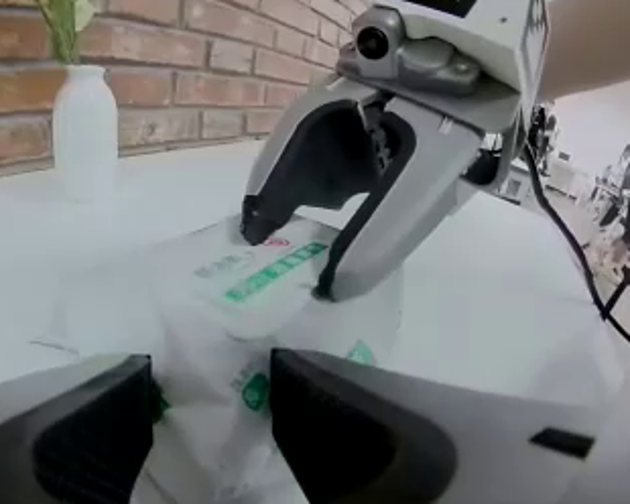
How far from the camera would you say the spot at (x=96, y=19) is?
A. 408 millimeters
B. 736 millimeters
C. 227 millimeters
C. 227 millimeters
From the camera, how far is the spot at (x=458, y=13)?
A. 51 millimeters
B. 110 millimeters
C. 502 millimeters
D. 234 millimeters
B. 110 millimeters
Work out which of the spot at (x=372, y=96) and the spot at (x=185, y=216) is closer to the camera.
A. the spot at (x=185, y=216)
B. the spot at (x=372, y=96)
B. the spot at (x=372, y=96)
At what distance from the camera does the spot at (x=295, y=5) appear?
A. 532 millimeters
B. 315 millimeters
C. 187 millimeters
A. 532 millimeters
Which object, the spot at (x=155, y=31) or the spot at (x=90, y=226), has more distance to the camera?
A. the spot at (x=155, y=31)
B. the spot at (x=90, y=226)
A. the spot at (x=155, y=31)
